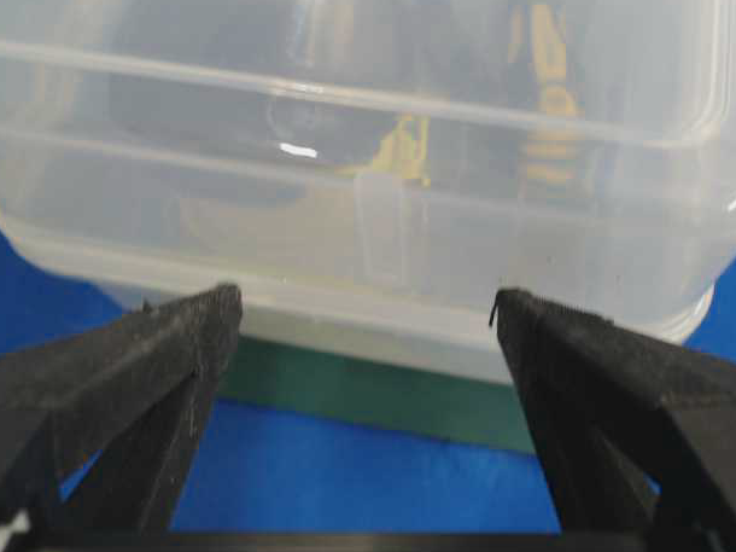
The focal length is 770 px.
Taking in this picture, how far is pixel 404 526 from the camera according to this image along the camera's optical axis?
24.1cm

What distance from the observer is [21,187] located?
21.2 cm

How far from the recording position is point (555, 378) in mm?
128

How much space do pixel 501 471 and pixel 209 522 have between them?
9.5 cm

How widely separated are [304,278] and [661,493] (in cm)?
12.0

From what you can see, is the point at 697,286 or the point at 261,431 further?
the point at 261,431

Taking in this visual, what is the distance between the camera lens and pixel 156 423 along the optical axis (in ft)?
0.45

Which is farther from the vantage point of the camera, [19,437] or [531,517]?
[531,517]

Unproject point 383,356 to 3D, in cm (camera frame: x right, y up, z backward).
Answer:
(0.5, -2.7, -25.3)

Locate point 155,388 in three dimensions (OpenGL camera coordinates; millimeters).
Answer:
(-33, -17, -118)

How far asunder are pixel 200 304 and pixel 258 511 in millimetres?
126

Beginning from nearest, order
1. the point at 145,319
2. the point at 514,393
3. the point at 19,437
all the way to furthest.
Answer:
the point at 19,437 < the point at 145,319 < the point at 514,393

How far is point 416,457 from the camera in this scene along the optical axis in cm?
24.9

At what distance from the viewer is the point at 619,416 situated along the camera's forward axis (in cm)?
10.2

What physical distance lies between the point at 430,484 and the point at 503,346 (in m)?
0.10

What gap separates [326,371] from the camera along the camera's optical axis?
0.854 ft

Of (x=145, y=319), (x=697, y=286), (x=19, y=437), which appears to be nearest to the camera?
(x=19, y=437)

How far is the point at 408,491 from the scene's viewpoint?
24.5cm

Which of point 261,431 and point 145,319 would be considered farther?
point 261,431

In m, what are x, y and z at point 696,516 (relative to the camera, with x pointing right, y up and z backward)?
(0.037, -0.027, -0.087)

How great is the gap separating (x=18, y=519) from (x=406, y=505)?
17.1cm

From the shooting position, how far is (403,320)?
0.19 metres

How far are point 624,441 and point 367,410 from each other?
6.25 inches
